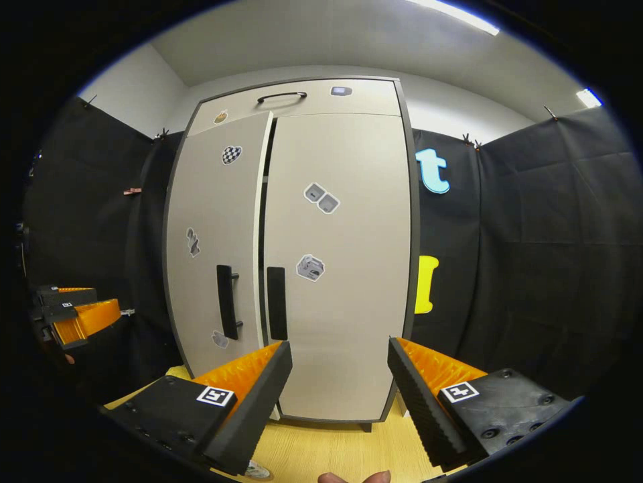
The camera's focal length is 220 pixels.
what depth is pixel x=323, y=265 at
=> Its depth is about 34.4 cm.
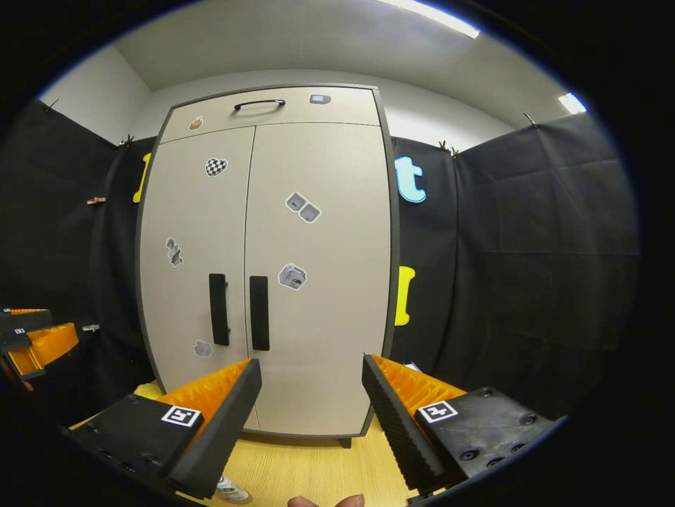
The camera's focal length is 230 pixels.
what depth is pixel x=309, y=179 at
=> Its depth is about 36.5 cm.
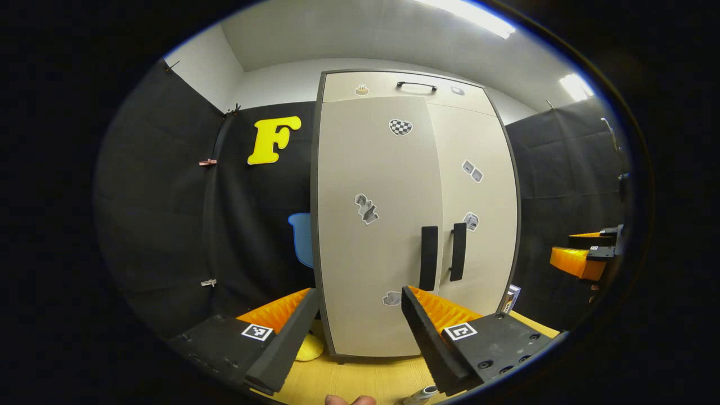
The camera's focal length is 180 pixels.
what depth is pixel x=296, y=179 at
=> Its depth is about 88.3 cm.
